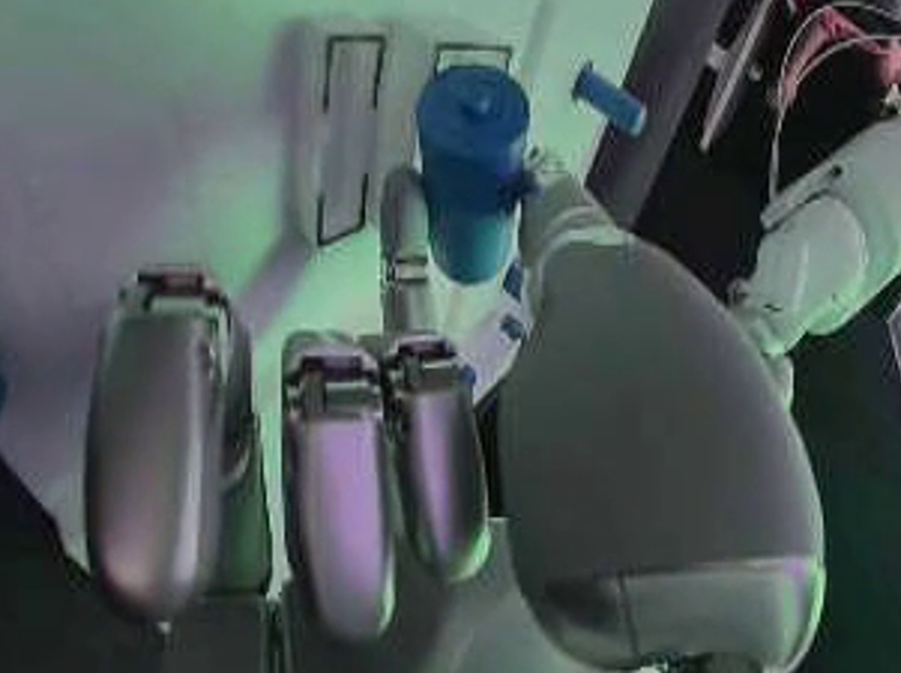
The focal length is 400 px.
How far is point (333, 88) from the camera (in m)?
0.099
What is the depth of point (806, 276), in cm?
26.1
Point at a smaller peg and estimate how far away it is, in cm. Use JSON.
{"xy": [609, 106], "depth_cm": 20.8}
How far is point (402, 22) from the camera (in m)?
0.115
